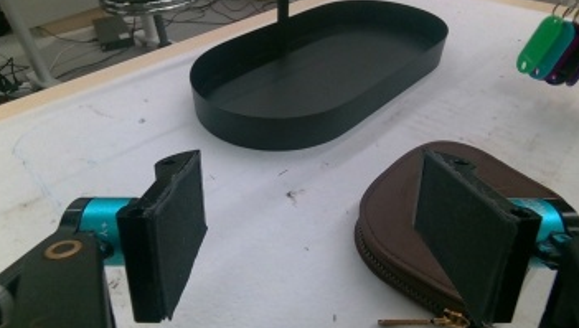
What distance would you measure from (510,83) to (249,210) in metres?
0.288

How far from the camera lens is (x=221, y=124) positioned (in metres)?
0.274

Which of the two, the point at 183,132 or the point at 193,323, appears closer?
the point at 193,323

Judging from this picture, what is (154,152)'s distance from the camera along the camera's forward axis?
0.906 feet

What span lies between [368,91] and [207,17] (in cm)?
224.5

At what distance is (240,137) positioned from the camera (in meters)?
0.273

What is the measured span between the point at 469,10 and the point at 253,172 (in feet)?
1.417

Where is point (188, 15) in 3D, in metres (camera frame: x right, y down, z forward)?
(-0.648, -0.952, 2.291)

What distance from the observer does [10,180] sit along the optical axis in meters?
0.253

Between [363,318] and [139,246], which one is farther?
[363,318]

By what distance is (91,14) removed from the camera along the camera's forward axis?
2092mm

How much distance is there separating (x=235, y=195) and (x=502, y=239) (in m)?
0.186

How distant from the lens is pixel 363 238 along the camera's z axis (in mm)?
188

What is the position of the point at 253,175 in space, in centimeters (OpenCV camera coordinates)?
(-2.6, 0.8, 25.5)

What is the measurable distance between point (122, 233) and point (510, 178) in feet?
0.707

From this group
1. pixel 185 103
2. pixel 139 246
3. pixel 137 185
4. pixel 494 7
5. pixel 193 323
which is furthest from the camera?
pixel 494 7

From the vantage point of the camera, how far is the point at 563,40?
28.5cm

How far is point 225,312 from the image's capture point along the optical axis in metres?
0.179

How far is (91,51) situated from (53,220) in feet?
6.733

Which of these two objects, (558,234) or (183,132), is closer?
(558,234)

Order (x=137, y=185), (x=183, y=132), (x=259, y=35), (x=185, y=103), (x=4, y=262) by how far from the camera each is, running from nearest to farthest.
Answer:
(x=4, y=262), (x=137, y=185), (x=183, y=132), (x=185, y=103), (x=259, y=35)

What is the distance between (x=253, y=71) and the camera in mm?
369

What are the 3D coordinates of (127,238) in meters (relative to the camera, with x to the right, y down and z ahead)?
(-0.034, 0.016, 0.074)
